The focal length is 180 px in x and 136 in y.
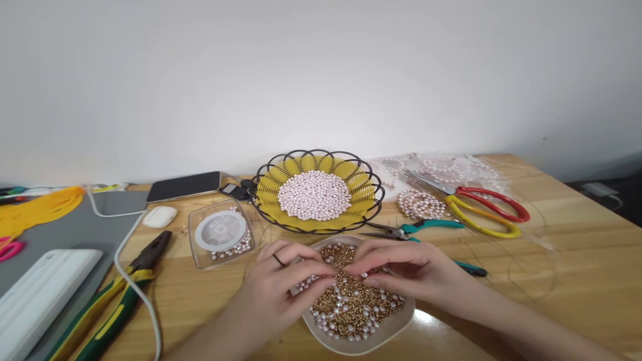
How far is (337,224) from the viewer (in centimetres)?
26.5

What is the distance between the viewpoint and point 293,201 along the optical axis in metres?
0.309

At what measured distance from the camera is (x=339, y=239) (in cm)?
28.2

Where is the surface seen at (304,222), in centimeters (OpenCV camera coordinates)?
(-2.7, 8.7, 27.4)

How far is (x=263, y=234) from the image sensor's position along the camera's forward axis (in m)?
0.286

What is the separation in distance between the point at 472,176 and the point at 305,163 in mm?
332

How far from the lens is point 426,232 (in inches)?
12.13

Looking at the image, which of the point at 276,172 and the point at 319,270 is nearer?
the point at 319,270

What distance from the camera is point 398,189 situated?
1.194ft

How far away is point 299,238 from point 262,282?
12.7cm

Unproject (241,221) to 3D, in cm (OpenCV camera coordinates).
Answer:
(-13.1, 9.1, 27.4)

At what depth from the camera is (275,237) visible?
0.285m

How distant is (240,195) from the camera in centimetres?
32.9

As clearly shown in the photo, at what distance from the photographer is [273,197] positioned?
308 millimetres

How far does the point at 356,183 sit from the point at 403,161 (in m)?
0.145

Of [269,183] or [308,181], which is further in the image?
[308,181]

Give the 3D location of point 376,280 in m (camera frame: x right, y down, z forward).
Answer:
(0.050, 0.124, 0.179)

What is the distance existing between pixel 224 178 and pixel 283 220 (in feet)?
0.647

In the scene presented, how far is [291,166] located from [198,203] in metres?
0.214

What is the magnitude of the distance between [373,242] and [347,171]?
17.9 cm
